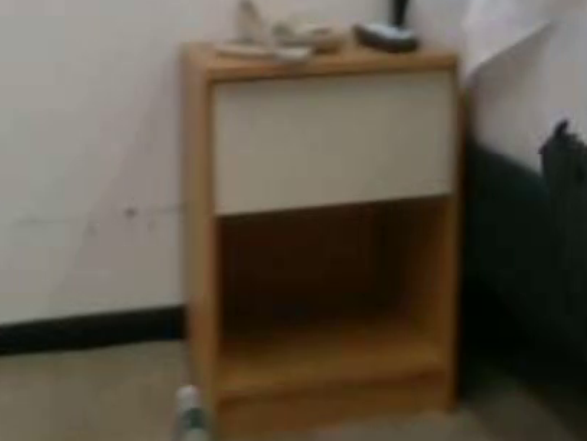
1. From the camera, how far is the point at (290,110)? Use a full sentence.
From where the picture was taken, the point at (290,110) is about 1044 millimetres away.
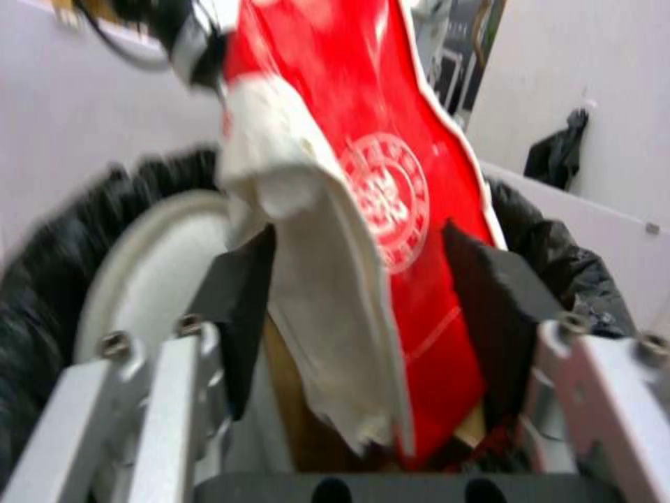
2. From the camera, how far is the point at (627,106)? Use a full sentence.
From where the picture was taken, the point at (627,106) is about 1203 millimetres away.
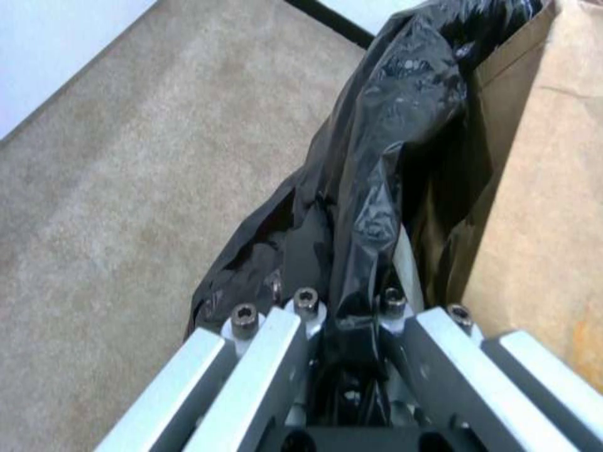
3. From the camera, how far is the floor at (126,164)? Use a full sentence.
From where the picture was taken, the floor at (126,164) is about 629 millimetres away.
